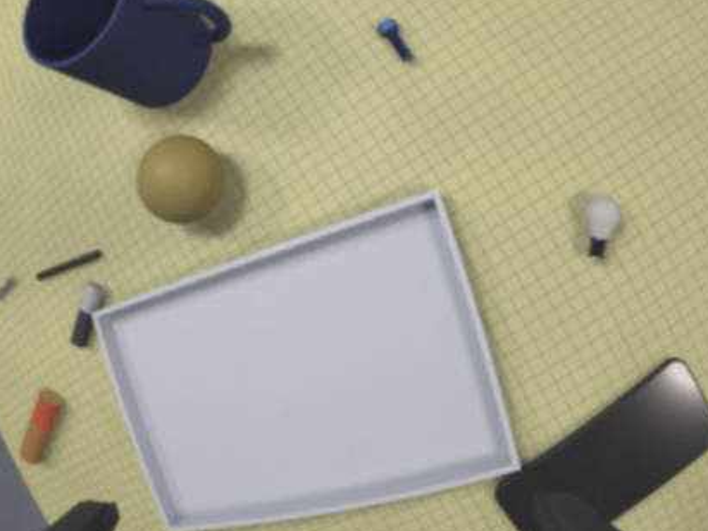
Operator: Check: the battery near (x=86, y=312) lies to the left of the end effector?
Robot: yes
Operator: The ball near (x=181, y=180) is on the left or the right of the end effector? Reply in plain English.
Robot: The answer is left.
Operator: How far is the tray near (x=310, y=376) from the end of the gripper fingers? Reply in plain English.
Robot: Around 24.3 cm to the tray near (x=310, y=376).
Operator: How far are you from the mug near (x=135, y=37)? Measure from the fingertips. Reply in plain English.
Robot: That's about 27.1 cm.
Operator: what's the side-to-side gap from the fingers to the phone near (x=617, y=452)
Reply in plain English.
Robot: Roughly 18.1 cm to the right.
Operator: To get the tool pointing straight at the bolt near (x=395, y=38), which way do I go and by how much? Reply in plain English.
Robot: Correction is 4.5 cm to the right and 13.2 cm up.
